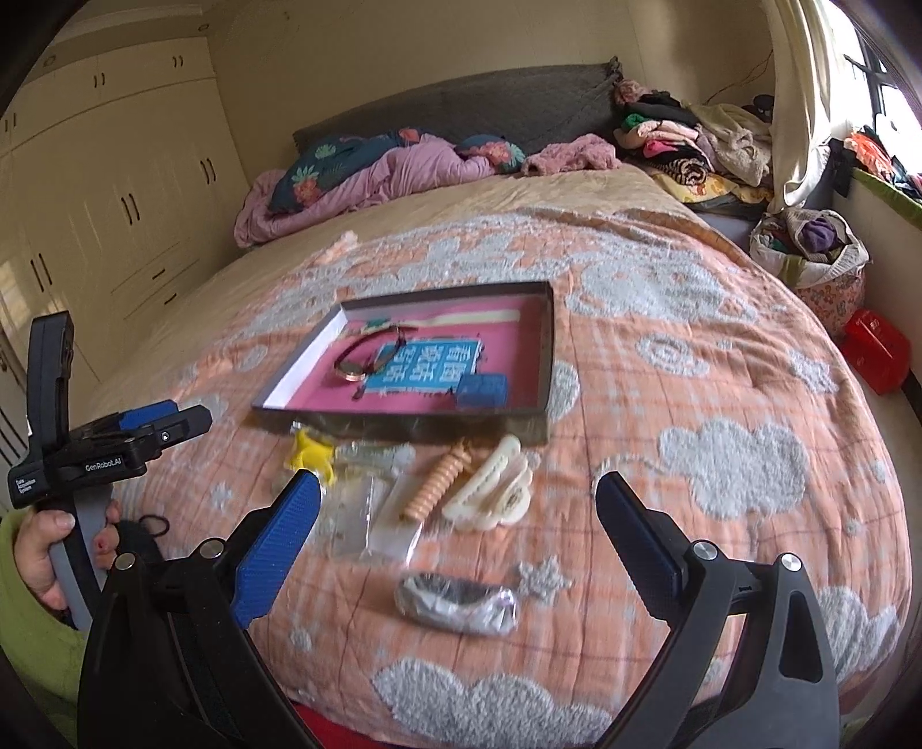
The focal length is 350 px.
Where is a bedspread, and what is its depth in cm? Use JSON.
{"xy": [696, 378], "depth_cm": 27.7}
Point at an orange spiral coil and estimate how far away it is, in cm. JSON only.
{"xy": [456, 458], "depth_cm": 25.3}
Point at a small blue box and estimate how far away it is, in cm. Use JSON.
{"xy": [478, 391], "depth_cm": 29.7}
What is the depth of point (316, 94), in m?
1.770
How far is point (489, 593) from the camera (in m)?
0.178
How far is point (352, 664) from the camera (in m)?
0.173
